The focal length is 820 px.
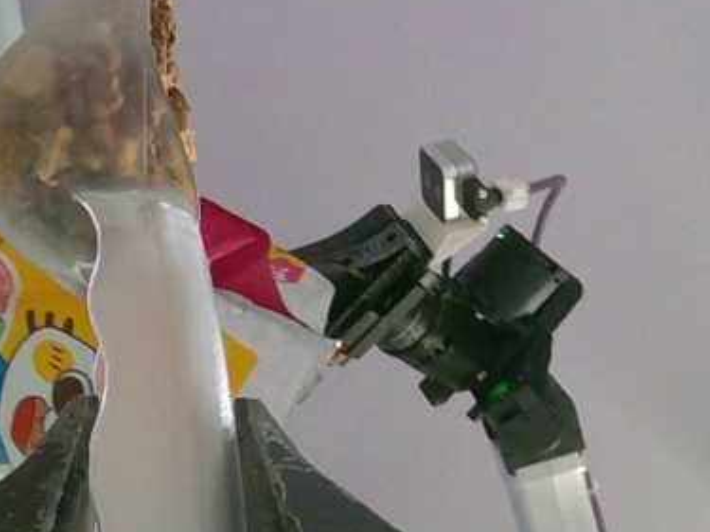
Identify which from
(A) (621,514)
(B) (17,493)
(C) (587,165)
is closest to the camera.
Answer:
(B) (17,493)

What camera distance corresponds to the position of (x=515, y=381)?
1.976ft

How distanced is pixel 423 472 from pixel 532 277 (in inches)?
19.17

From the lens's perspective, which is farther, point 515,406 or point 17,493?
point 515,406

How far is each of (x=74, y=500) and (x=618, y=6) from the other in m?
0.941

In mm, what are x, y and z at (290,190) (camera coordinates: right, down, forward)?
(-76, -85, 931)

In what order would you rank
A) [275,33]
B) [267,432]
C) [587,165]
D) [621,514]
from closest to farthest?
[267,432], [275,33], [587,165], [621,514]

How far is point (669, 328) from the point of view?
1011mm

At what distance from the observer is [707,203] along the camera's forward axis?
0.985 metres

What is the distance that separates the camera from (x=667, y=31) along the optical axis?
0.943 m

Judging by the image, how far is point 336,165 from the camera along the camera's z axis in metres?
0.931

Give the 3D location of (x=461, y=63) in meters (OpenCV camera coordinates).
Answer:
(0.106, -0.216, 0.925)

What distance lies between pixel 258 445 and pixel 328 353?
296mm

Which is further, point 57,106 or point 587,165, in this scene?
point 587,165

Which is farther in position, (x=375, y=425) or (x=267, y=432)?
(x=375, y=425)

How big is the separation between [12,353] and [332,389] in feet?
2.052

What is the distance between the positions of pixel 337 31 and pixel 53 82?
2.569 feet

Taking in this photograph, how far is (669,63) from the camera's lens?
950 mm

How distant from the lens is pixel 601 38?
93.7 cm

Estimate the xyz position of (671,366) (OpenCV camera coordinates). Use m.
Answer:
(0.354, 0.118, 1.021)

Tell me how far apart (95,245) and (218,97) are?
2.579 ft

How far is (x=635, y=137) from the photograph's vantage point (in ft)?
3.155

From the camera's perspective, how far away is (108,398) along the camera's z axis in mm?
119
